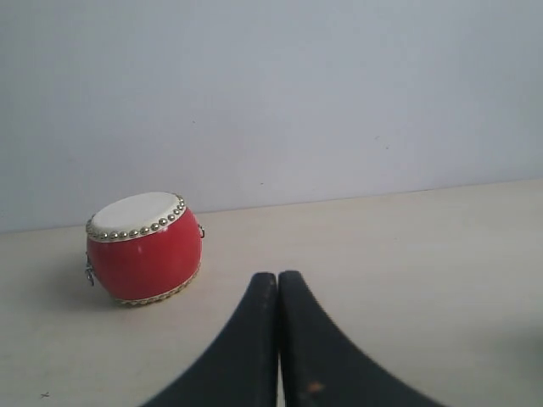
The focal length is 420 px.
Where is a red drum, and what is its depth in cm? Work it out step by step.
Pixel: (144, 237)
Edge pixels: (87, 248), (201, 248)
Size in the image = 201 − 87 = 114 px
Physical size ≈ 13.3 cm
Depth = focal length × physical size / size in the image = 420 × 13.3 / 114 = 49.0 cm
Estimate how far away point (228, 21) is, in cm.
59.3
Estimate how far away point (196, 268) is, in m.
0.541
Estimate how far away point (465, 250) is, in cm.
51.1
